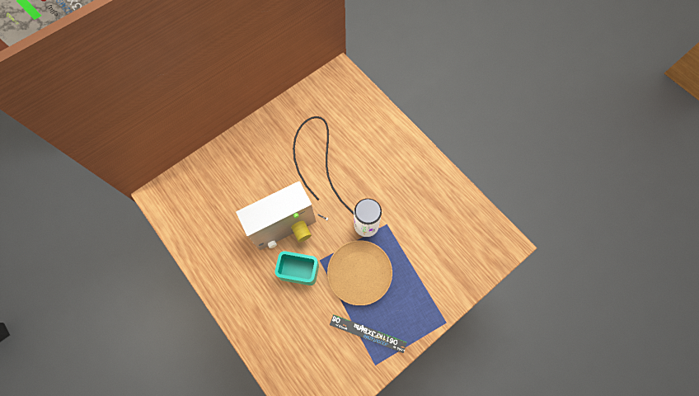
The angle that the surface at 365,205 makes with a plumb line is 90°.
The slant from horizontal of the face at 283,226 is 90°.
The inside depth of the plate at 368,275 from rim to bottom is 1.7cm.
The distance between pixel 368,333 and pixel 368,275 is 14.1cm.
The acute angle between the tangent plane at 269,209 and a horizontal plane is 0°.
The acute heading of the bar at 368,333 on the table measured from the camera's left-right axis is 20°.
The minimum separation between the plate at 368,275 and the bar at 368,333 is 3.9cm.
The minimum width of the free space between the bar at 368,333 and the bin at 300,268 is 8.9cm.
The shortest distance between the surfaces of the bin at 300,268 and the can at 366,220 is 12.7cm.
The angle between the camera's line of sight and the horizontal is 70°.
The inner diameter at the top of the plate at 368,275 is 15.8cm.
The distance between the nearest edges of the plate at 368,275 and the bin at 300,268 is 2.5cm.
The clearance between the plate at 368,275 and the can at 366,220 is 1.5cm.
